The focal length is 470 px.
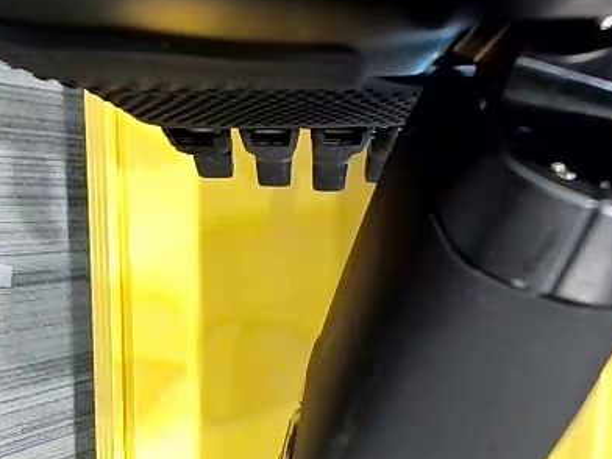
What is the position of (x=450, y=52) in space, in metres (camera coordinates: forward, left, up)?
(0.062, -0.019, 0.024)

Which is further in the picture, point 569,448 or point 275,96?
point 569,448

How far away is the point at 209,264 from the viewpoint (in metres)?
0.517

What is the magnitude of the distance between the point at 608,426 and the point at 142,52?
0.209 m

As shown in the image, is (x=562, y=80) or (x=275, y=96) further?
(x=275, y=96)

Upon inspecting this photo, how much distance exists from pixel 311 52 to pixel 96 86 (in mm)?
36

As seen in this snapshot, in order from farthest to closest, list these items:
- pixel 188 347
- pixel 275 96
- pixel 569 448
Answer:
pixel 188 347 > pixel 569 448 > pixel 275 96

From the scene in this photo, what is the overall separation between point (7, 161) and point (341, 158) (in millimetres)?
548

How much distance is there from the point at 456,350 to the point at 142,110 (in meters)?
0.072

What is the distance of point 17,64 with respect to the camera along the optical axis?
6.5 centimetres

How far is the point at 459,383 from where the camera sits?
6.6 centimetres

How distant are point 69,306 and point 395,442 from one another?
630mm

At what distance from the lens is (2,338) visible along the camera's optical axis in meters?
0.566

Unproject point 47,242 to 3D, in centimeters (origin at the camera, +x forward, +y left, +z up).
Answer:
(58.9, 32.0, -1.7)

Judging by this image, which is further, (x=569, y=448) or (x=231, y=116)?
(x=569, y=448)

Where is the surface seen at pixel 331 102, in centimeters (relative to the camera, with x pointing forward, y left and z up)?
(8.5, -0.5, 2.3)

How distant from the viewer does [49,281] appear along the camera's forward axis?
594mm

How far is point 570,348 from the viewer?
2.44 inches

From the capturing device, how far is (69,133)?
0.597 m

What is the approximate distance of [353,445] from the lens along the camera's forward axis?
7.5 cm

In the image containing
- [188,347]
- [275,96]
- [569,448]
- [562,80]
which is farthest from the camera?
[188,347]

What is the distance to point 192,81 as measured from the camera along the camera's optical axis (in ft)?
0.240

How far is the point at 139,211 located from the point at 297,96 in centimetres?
41.7
